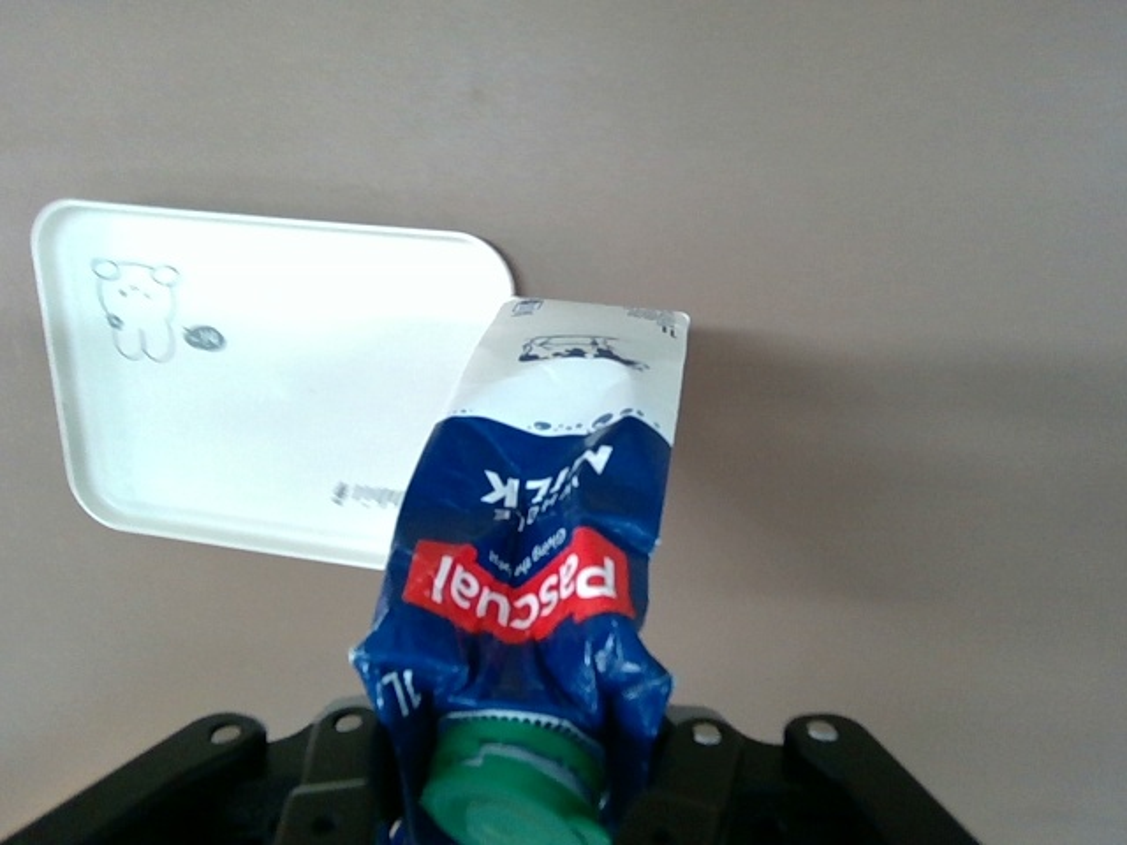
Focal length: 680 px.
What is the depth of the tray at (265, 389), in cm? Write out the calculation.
Actual size ~ 22.7 cm
Edge pixels: (248, 550), (276, 219)
Size in the image = sqrt((276 - 248)**2 + (550 - 219)**2) = 332 px
Distance from the camera = focal length * actual size / size in the image = 680 * 22.7 / 332 = 46.5 cm
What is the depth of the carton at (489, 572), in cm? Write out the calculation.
Actual size ~ 5.0 cm
Edge pixels: (386, 568), (647, 579)
Size in the image = sqrt((647 - 386)**2 + (579 - 568)**2) = 261 px
Distance from the camera = focal length * actual size / size in the image = 680 * 5.0 / 261 = 13.0 cm
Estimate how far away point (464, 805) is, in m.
0.108
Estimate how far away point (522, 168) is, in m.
0.380
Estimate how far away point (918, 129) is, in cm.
34.5
